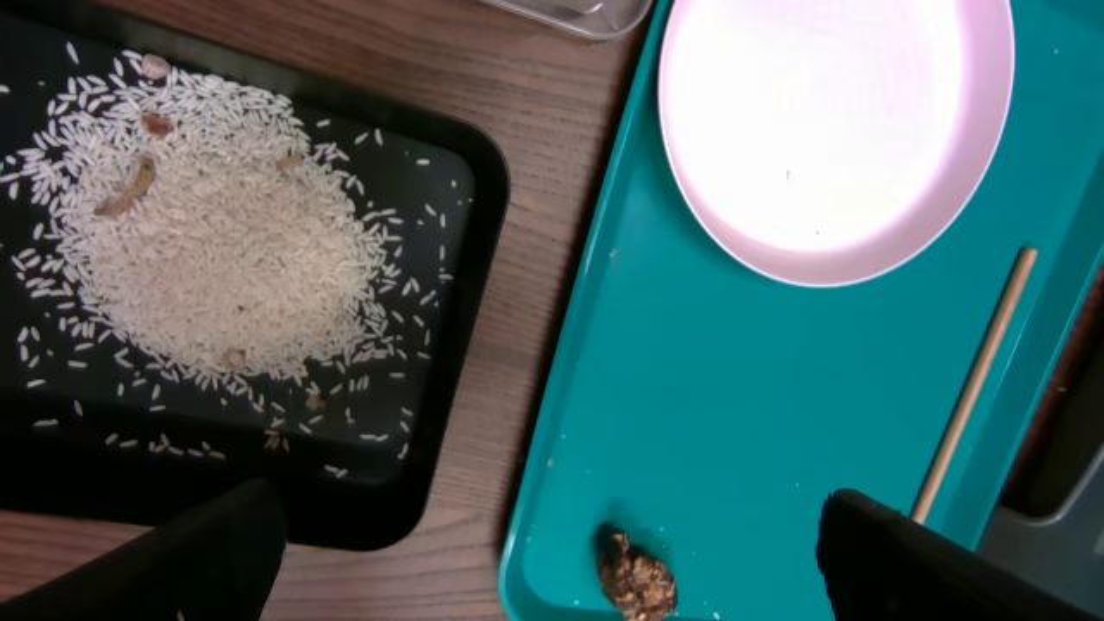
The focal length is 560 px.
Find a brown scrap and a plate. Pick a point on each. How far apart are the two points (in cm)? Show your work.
Brown scrap: at (116, 206), depth: about 22.4 cm
Plate: at (834, 100), depth: about 27.9 cm
Offset in the image plane: about 32.3 cm
Depth offset = 27.9 - 22.4 = 5.5 cm
Total distance = sqrt(offset in the image plane^2 + depth offset^2) = sqrt(32.3^2 + 5.5^2) = 32.8 cm
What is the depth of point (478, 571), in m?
0.302
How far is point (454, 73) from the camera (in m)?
0.245
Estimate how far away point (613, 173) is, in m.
0.256
